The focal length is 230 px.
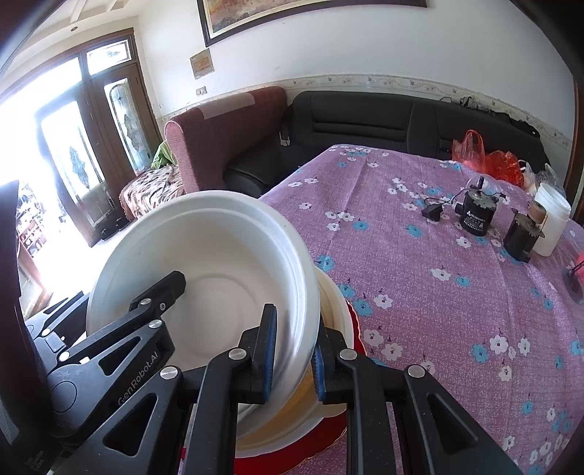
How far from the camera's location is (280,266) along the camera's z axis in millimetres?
129

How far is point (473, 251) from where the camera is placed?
0.243 metres

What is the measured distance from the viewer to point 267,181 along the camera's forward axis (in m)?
1.203

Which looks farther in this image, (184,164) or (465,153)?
(184,164)

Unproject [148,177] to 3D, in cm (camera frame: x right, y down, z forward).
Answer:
(-147.5, -79.0, 193.3)

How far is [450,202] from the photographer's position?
0.329 metres

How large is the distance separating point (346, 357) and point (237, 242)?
0.337 ft

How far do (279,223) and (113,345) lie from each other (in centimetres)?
10.6

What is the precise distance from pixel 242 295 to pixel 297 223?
200 millimetres

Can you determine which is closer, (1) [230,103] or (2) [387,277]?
(2) [387,277]

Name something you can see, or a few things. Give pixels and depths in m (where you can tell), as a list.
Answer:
- maroon armchair (219, 139): 1.140 m
- white tub (551, 223)
- table (420, 292): 0.220 m
- black sofa (383, 124): 1.101 m
- red plate (329, 439): 0.106 m
- cream plate (332, 311): 0.141 m

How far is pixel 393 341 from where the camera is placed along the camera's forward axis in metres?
0.190

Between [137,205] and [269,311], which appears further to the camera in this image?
[137,205]

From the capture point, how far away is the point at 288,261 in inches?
4.58

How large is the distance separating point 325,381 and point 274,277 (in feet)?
0.263

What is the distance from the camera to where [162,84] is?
191.9cm

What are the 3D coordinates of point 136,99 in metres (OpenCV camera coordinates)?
(-2.017, -2.031, 1.925)

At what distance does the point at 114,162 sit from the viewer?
2018 millimetres
